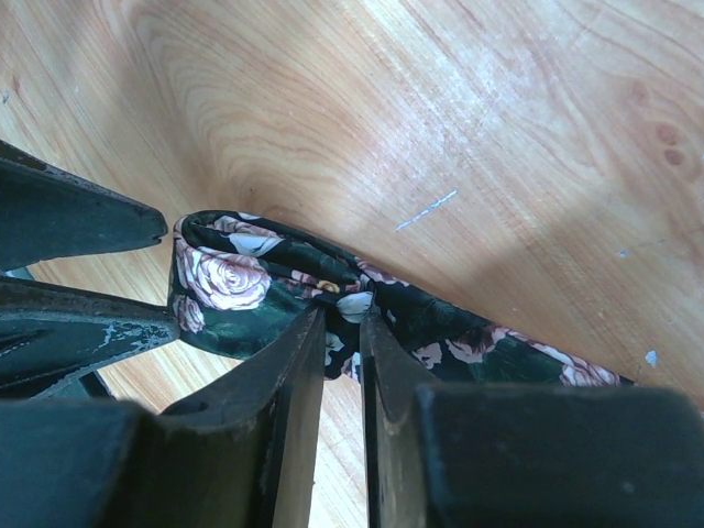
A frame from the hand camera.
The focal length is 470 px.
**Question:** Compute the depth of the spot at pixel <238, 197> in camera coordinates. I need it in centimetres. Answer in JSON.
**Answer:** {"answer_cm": 17.4}

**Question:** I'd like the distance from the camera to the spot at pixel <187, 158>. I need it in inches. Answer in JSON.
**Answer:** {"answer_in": 7.1}

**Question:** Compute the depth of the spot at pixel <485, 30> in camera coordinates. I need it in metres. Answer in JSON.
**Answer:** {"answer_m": 0.117}

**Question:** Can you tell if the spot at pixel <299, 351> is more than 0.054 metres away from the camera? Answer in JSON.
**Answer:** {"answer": true}

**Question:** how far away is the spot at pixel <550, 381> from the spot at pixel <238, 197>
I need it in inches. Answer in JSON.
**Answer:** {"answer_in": 4.7}

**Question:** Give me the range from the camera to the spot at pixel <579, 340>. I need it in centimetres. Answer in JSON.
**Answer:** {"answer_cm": 12.7}

